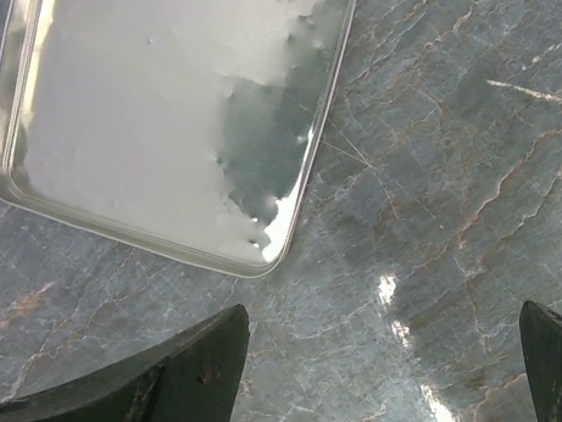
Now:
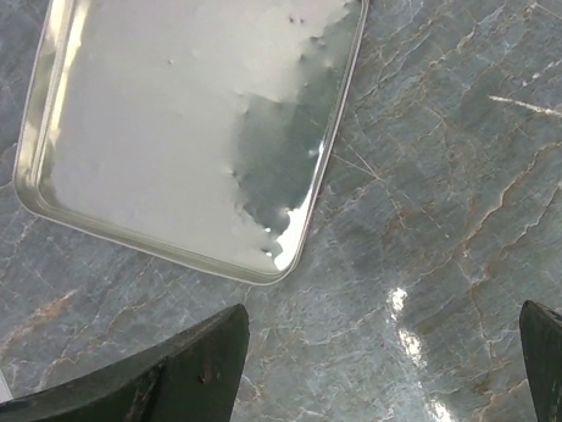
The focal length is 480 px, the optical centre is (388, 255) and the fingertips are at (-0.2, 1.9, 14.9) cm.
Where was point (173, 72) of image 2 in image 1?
[153, 52]
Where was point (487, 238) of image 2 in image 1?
[483, 229]
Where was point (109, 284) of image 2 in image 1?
[88, 276]
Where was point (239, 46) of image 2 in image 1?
[223, 25]
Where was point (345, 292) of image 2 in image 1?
[336, 284]
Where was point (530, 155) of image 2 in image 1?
[529, 143]
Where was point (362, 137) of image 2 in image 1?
[353, 122]
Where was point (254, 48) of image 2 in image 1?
[238, 26]
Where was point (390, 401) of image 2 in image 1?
[383, 397]
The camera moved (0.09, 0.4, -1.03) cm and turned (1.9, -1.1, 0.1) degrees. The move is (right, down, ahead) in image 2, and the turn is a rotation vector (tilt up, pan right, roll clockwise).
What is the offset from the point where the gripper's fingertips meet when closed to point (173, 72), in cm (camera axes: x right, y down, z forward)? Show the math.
In image 1: (153, 52)
Lens distortion: small
Without the rotation = (153, 52) rotated by (-1.9, 1.1, -0.1) degrees = (167, 73)
Parallax in x = 167 - 173 = -6 px, too small to triangulate
Depth ≈ 28.2 cm
Right of the camera ≈ -12.8 cm
Down from the camera ≈ -10.9 cm
From the fingertips = (right, down, depth) - fingertips = (-12.8, -10.9, 28.2) - (-0.2, 1.9, 14.9) = (-12.6, -12.8, 13.3) cm
Would closing now pinch that exact spot? no
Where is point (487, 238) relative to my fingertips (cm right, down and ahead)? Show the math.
In image 1: (483, 229)
Lens distortion: small
Without the rotation = (483, 229) rotated by (-1.9, 1.1, -0.1) degrees = (492, 245)
Parallax in y = 245 - 238 = 7 px, too small to triangulate
Depth ≈ 26.5 cm
Right of the camera = (x - centre x) × depth / focal length = (487 - 388) × 26.5 / 480 = 5.5 cm
Down from the camera = (y - centre y) × depth / focal length = (238 - 255) × 26.5 / 480 = -0.9 cm
From the fingertips = (right, down, depth) - fingertips = (5.5, -0.9, 26.5) - (-0.2, 1.9, 14.9) = (5.7, -2.8, 11.6) cm
Would closing now pinch that exact spot? no
